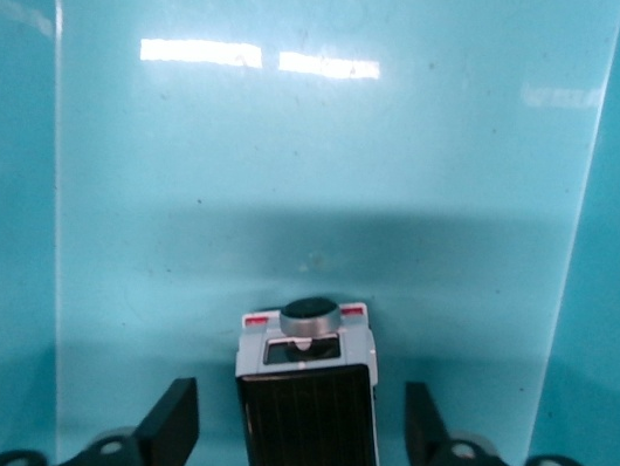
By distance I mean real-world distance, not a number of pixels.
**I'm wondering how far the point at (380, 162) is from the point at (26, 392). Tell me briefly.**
Around 6.6 inches.

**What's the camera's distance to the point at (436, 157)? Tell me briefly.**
Roughly 7.2 inches.

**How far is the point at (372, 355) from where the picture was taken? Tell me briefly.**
Approximately 6.2 inches.

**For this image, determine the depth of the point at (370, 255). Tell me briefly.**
Looks like 7.5 inches.

